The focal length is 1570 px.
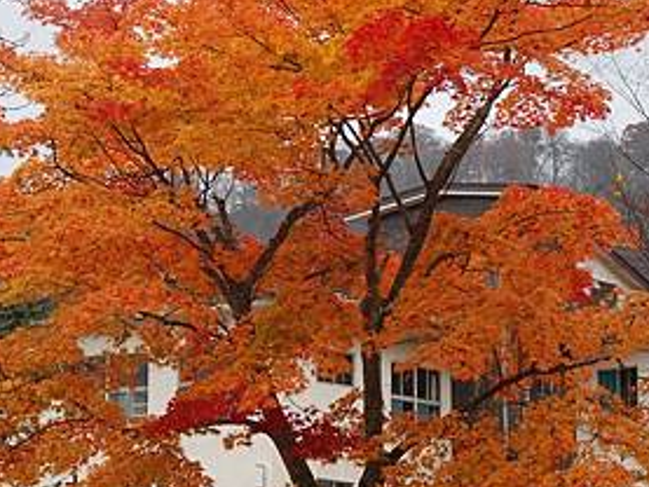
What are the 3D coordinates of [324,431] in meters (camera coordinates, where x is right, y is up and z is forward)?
(0.00, -2.28, 19.15)

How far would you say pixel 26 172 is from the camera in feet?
59.7

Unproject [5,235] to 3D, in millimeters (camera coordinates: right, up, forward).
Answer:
(-3629, 99, 18111)

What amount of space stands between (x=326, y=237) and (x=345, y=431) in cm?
252

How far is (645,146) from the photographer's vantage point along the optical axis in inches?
522

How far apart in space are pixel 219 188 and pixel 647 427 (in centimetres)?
593

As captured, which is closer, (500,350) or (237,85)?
(237,85)

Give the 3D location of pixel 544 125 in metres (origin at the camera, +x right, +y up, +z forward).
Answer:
(2.62, 1.40, 18.54)

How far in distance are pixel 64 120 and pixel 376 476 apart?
5.55m

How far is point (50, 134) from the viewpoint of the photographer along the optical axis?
17365 millimetres

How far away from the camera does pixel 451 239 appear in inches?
743

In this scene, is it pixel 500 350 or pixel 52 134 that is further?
pixel 500 350

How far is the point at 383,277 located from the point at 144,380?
33.4 ft

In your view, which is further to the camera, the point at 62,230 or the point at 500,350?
the point at 500,350

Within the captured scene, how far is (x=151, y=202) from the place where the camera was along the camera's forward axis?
17324 mm

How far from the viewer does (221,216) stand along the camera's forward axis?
1945cm

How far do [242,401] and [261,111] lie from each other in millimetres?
3243

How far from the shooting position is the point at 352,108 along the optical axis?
660 inches

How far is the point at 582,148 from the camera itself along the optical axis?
30668 millimetres

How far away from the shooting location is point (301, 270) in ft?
63.7

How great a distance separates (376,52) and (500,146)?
39.9 meters
